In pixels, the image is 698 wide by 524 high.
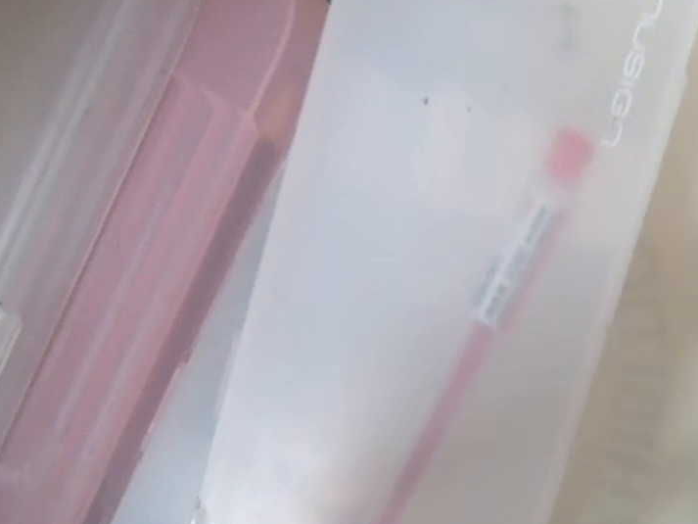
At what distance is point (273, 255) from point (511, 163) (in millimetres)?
51

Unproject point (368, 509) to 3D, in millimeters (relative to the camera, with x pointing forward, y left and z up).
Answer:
(130, -5, -46)

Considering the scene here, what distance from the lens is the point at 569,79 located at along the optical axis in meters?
0.119

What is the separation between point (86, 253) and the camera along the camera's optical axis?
0.188 metres

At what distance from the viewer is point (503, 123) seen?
124 millimetres

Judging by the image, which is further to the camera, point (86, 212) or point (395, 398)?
point (86, 212)

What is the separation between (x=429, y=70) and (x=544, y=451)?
73mm

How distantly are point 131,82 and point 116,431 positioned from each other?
0.082 metres

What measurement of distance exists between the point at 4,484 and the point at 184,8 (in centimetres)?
12.4

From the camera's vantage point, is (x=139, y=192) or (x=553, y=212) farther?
(x=139, y=192)

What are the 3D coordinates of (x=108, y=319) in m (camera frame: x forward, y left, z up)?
(0.184, 0.059, -0.015)

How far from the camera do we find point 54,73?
0.589ft

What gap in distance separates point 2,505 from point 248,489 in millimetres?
89

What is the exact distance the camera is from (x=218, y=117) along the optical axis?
177mm

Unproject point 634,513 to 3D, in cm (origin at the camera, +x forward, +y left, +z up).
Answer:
(14.4, -6.9, -5.6)

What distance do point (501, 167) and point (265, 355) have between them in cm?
5.8

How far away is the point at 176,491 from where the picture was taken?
172 mm

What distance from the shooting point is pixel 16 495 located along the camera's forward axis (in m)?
0.189

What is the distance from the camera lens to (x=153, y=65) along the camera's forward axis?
0.181m

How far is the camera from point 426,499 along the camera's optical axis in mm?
127

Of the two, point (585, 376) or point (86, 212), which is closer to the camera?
point (585, 376)
